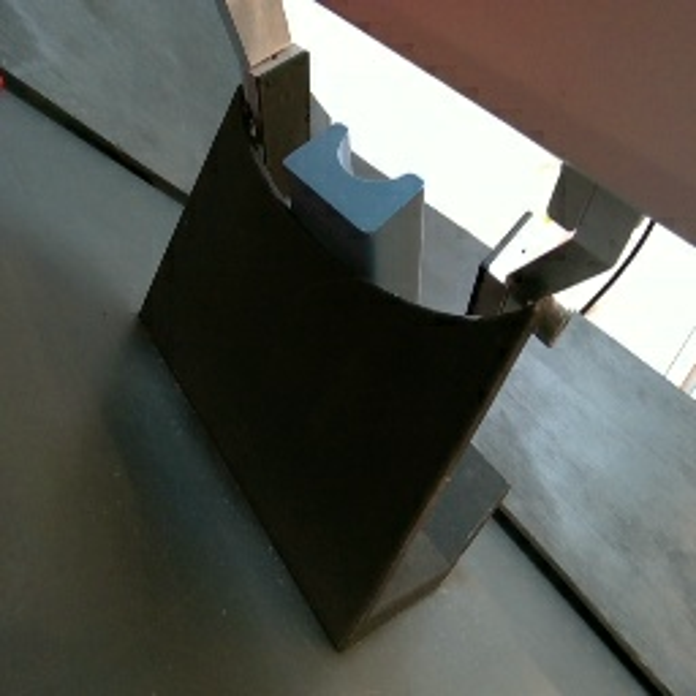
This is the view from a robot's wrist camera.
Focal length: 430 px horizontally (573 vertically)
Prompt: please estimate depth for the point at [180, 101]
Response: 38.1 cm.

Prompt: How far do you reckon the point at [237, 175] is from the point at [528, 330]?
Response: 10.1 cm.

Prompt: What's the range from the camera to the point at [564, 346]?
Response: 38.2 cm.

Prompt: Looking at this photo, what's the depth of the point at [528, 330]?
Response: 9.1 cm.

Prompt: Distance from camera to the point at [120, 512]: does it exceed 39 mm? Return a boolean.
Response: True

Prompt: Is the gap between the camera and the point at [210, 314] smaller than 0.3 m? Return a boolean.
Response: True

